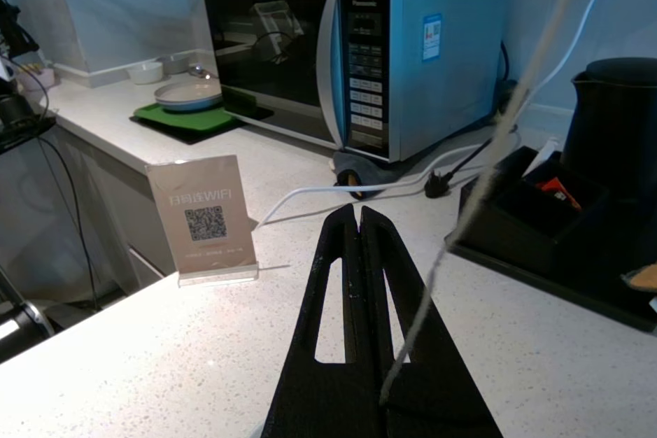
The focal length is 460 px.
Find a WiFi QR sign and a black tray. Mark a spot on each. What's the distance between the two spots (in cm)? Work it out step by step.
WiFi QR sign: at (204, 220), depth ≈ 54.4 cm
Black tray: at (569, 283), depth ≈ 50.0 cm
Difference across the image ≈ 42.0 cm
Depth difference = 54.4 - 50.0 = 4.4 cm
Total distance = √(difference across the image² + depth difference²) = √(42.0² + 4.4²) = 42.2 cm
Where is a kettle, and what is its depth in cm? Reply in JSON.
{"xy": [632, 128], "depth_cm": 54.7}
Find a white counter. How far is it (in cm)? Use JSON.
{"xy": [80, 387], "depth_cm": 44.9}
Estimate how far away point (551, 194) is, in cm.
54.2
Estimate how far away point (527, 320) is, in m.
0.481
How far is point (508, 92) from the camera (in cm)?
89.4
